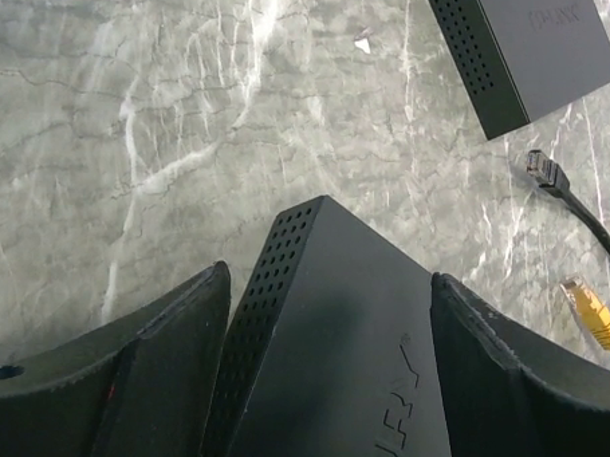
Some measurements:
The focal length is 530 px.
> Does the spot at pixel (251,123) lie farther from the camera than the spot at pixel (15,260)?
yep
> What is the depth value of the spot at pixel (512,54)? (in centimetres) Roughly is fine. Leave out the unit.
25
> What is the depth separation between the spot at pixel (166,225) and the spot at pixel (471,73), the farther of the two? (in centimetres) Roughly is fine. Leave out the unit.
10
